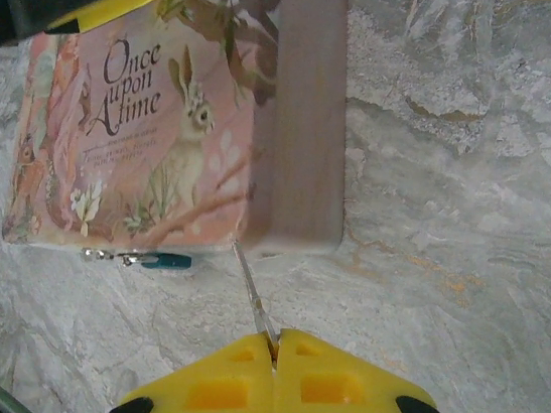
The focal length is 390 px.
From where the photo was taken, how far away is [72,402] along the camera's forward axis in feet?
1.170

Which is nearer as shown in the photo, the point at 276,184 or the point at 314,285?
the point at 276,184

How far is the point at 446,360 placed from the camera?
0.582 feet

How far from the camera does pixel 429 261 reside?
18.8 centimetres

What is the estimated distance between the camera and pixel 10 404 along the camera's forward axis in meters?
0.438

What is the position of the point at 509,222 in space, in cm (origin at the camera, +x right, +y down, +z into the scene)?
(10.1, 0.7, 17.1)

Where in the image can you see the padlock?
[162, 260]

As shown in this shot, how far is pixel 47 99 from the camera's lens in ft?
0.903

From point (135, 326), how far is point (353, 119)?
0.771 ft

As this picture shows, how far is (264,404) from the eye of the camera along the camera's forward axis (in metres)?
0.062

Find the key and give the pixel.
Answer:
(251, 290)

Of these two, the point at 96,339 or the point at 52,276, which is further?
the point at 52,276

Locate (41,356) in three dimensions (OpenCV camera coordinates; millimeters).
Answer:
(-244, 156, 404)

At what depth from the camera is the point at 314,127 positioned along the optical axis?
0.631 feet

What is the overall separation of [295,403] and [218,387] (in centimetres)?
1.7

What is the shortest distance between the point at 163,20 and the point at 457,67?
14.9 cm

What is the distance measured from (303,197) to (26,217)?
0.673 ft

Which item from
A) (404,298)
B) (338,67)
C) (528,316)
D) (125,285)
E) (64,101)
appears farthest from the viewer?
(125,285)

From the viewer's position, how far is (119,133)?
0.678 ft
